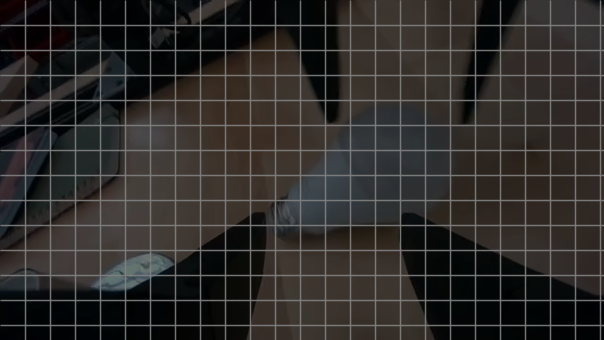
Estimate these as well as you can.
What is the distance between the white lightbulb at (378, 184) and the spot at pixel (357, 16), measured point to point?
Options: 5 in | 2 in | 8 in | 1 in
8 in
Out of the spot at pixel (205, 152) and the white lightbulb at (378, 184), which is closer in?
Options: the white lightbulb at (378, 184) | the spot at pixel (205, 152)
the white lightbulb at (378, 184)
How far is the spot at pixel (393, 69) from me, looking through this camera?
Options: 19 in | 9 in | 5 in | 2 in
9 in
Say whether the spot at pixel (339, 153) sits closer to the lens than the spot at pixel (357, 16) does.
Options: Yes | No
Yes
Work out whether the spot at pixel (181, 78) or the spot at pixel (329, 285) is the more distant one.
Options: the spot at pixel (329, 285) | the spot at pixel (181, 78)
the spot at pixel (181, 78)
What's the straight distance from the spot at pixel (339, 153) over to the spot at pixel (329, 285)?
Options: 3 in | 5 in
3 in
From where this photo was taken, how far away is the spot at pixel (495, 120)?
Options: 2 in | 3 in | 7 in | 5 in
7 in
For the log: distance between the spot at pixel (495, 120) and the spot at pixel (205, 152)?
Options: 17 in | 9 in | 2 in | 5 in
9 in
